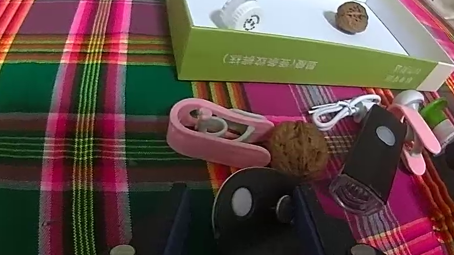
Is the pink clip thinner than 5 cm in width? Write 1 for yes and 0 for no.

1

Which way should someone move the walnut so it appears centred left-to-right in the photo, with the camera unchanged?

Left

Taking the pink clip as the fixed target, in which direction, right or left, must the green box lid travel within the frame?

Left

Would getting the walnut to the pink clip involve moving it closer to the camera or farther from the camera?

Closer

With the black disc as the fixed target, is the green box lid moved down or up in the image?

Down

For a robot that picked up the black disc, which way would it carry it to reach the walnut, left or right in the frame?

Right

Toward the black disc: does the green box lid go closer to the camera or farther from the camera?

Closer

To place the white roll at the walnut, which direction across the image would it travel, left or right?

Right

